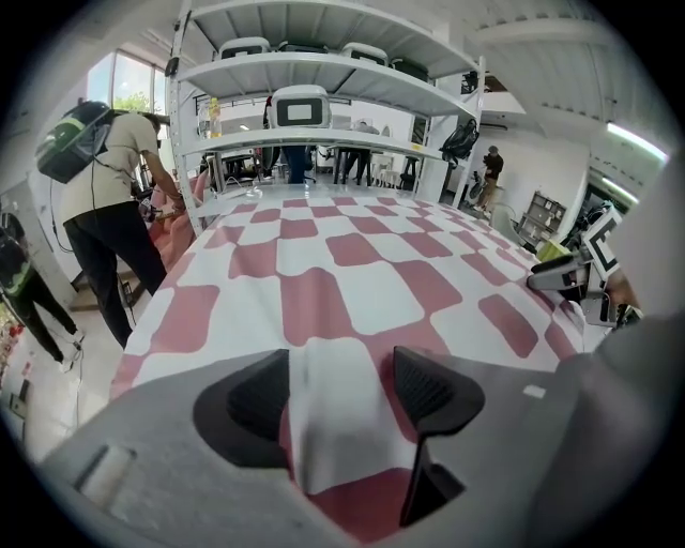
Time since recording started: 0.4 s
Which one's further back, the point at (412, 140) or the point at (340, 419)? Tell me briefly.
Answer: The point at (412, 140), I'd say.
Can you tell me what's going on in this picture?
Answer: A fisheye view past a gripper's dark jaws shows a table with a red and white checked covering, with a white shelf unit behind it and several people around the room.
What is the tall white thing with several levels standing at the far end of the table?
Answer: A shelving unit
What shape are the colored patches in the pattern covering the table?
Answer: Rounded squares or rectangles
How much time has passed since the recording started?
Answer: 0.4 s
